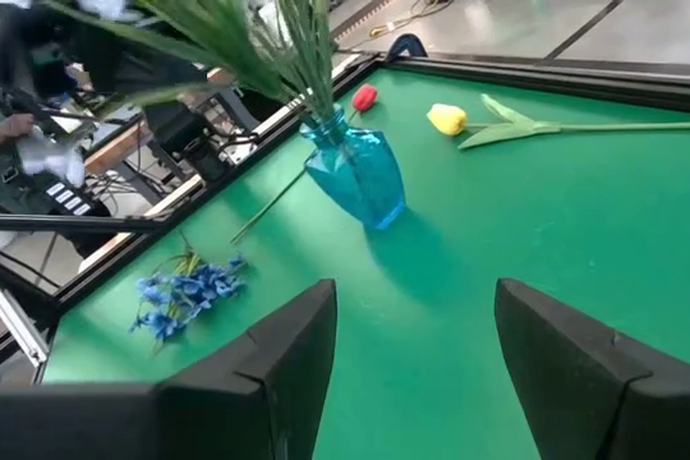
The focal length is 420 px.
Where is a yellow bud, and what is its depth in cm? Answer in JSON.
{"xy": [447, 115], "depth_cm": 48.1}
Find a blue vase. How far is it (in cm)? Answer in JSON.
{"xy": [350, 165], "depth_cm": 38.8}
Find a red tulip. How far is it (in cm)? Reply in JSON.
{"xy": [364, 96], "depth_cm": 66.7}
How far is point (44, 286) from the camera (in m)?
0.703
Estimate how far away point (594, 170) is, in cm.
35.1
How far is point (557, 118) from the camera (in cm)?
42.6
